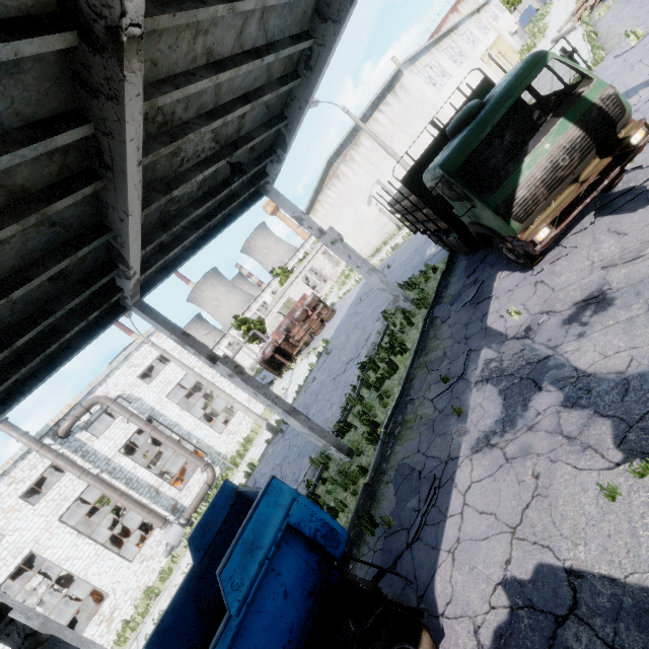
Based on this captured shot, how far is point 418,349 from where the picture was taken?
35.4 feet

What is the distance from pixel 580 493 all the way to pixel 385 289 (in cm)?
1034

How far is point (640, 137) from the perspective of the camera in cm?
624

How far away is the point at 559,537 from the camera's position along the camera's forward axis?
13.4 ft

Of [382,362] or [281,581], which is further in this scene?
[382,362]

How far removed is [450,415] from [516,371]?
5.55 feet

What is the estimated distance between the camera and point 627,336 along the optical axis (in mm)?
5074

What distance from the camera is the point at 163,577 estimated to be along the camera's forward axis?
17766 millimetres

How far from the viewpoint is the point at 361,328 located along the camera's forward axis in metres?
18.7

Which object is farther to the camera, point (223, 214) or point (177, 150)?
point (223, 214)

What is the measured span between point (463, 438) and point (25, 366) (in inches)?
359

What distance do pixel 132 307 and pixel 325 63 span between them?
8580mm

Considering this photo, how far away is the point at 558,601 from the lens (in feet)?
12.1

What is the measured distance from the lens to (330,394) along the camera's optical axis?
15453 mm

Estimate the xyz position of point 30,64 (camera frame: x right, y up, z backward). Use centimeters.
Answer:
(-342, 303, -378)

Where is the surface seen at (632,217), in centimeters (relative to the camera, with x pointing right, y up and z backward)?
(619, 215, -653)

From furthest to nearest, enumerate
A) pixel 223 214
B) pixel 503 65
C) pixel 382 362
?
1. pixel 503 65
2. pixel 382 362
3. pixel 223 214

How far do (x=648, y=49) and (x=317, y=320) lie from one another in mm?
24151

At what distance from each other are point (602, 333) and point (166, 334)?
32.1 ft

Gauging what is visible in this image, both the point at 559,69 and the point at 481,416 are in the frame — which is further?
the point at 559,69

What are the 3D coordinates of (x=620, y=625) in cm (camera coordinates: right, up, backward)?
(291, -296, -319)

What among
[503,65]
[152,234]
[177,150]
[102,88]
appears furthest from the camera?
[503,65]

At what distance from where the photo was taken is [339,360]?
18.1 m
